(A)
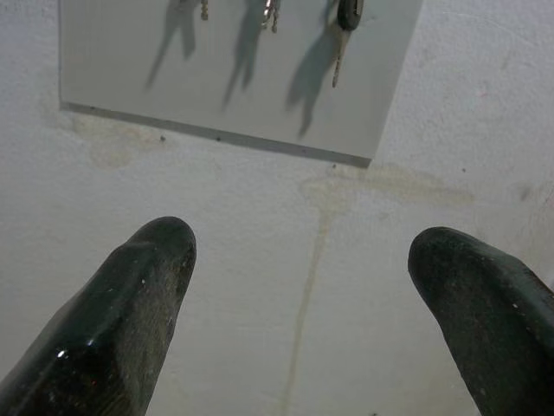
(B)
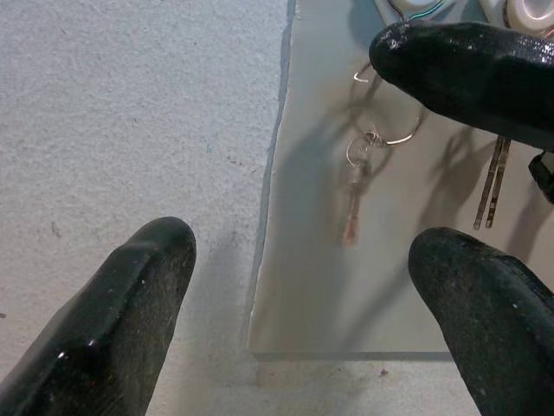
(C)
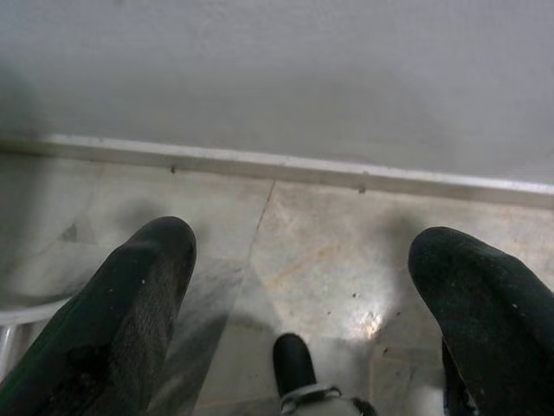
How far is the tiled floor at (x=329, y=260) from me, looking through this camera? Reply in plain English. I'd say 681 mm.
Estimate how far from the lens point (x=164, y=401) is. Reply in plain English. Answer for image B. 212 mm from the camera.
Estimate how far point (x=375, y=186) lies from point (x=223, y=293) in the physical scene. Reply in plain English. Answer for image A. Close to 220 mm.
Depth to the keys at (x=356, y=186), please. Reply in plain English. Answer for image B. It's about 182 mm away.
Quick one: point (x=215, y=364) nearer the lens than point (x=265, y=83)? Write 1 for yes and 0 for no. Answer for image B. 0
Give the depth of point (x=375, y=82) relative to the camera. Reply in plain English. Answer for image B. That's 167 mm.
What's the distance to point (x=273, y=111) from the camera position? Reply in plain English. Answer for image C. I'd estimate 475 mm.
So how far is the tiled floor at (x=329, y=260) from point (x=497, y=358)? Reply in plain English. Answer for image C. My estimate is 619 mm.
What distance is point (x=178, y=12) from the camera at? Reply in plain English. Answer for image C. Estimated at 318 mm.
